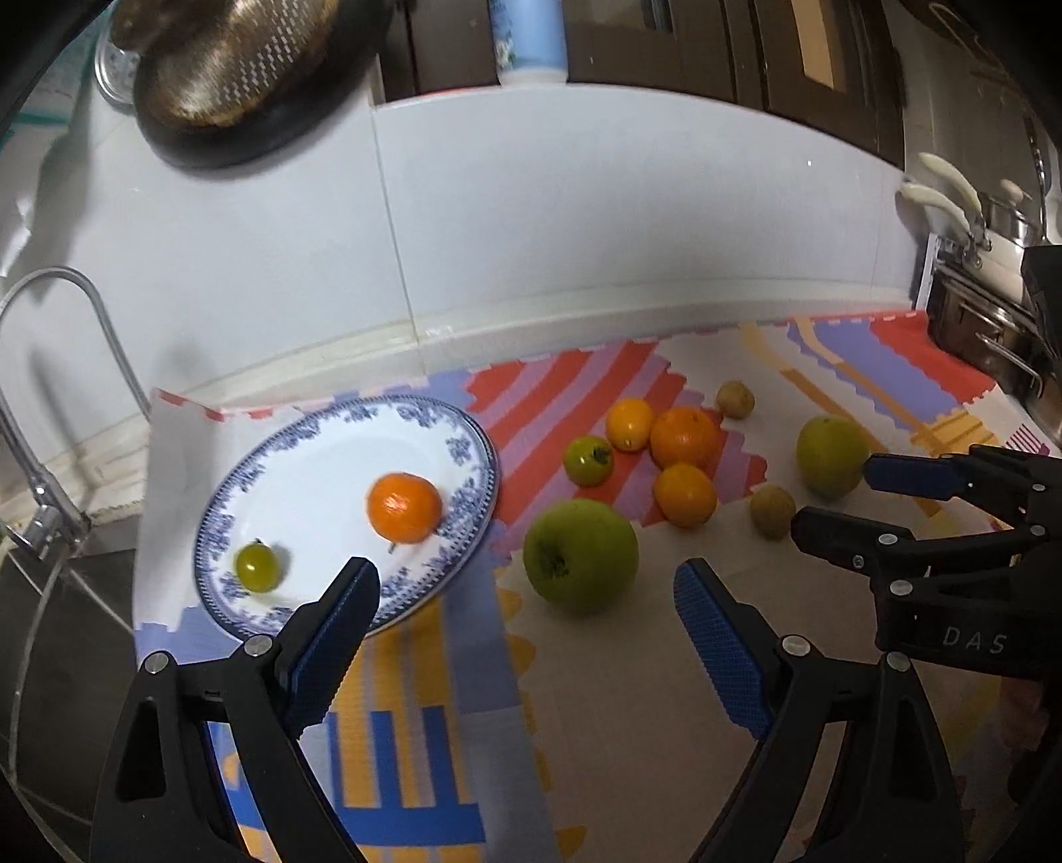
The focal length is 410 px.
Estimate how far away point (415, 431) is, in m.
0.293
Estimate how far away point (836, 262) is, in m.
0.357
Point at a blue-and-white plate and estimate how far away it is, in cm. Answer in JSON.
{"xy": [297, 492], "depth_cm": 25.8}
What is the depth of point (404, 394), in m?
0.324
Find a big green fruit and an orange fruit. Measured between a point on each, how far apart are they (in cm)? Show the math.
Big green fruit: at (581, 549), depth ≈ 15.8 cm
Orange fruit: at (403, 504), depth ≈ 20.0 cm
Difference across the image ≈ 8.5 cm
Depth difference = 20.0 − 15.8 = 4.2 cm
Straight-line distance = √(difference across the image² + depth difference²) = √(8.5² + 4.2²) = 9.5 cm
